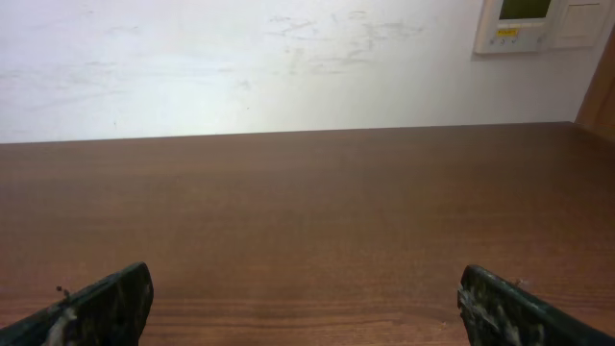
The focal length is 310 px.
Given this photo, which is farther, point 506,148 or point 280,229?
point 506,148

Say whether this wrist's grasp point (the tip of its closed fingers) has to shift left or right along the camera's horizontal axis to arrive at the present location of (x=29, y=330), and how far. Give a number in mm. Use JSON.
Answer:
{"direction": "left", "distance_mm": 51}

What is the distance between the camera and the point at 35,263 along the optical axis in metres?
0.335

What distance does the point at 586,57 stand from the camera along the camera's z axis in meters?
0.574

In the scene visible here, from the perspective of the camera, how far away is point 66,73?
55.8 centimetres

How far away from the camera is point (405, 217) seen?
1.266ft

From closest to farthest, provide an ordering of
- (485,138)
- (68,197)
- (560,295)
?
(560,295) → (68,197) → (485,138)

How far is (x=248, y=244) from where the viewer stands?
35.2 cm

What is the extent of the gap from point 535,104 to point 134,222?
74.0cm

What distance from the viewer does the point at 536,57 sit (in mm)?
571

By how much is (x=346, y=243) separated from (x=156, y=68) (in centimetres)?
46.2

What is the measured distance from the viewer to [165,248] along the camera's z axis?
0.350 metres

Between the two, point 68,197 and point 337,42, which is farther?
point 337,42

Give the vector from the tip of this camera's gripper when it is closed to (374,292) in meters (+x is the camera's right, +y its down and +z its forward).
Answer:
(0.065, 0.079, 0.198)

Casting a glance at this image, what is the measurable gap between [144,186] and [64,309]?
0.444 metres

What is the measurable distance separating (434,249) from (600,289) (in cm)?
14.4

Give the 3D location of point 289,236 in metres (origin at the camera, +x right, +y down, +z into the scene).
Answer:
(-0.018, 0.075, 0.362)

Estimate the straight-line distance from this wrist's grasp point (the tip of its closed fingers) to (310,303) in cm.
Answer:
20.7

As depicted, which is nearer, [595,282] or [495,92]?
[595,282]

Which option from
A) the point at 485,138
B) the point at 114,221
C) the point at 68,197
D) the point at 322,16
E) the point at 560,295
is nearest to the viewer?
the point at 560,295

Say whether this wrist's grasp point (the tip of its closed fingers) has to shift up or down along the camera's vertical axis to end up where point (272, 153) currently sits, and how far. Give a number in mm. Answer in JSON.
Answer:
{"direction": "up", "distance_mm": 67}

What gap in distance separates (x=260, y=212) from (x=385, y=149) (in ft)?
0.862

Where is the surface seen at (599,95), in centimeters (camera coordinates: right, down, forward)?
(55.6, -14.4, 58.5)

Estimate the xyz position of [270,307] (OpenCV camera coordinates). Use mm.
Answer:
(-31, 123, 282)

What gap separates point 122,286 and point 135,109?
0.602 meters

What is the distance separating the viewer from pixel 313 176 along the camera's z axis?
47.7 cm

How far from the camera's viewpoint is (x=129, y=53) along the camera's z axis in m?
0.545
